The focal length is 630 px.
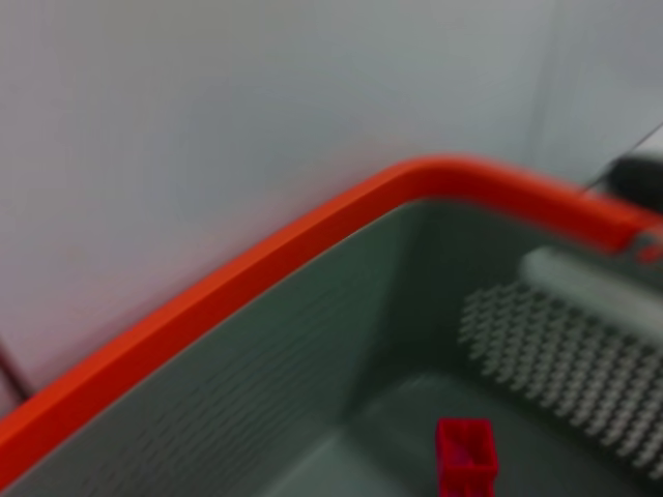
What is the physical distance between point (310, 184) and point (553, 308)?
15.8cm

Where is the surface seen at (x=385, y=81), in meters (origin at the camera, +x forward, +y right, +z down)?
(0.320, 0.031, -0.087)

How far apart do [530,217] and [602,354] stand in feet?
0.296

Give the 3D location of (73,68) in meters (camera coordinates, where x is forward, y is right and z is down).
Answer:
(0.204, -0.081, -0.059)

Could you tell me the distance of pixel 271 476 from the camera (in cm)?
39.7

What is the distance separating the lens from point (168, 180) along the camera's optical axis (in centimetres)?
25.3

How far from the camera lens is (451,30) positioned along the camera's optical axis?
1.112 ft

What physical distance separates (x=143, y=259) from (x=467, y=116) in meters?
0.230

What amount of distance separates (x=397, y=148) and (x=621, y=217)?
0.397 ft

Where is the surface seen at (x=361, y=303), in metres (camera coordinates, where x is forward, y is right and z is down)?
(0.373, 0.021, 0.030)

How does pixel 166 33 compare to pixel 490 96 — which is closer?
pixel 166 33

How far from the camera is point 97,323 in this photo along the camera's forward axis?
26.5cm

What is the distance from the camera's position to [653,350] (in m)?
0.332

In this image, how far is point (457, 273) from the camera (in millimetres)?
383

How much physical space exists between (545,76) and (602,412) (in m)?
0.231

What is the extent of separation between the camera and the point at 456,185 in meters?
0.348

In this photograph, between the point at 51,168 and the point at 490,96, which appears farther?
the point at 490,96

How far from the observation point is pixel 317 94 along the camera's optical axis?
289 millimetres

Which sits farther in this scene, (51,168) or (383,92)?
(383,92)

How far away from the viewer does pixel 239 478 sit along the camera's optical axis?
14.62 inches

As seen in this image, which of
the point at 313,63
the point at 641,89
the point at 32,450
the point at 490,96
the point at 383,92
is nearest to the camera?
the point at 32,450

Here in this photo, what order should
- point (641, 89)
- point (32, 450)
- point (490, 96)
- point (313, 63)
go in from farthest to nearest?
point (641, 89) > point (490, 96) > point (313, 63) > point (32, 450)

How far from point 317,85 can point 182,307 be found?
0.379 feet
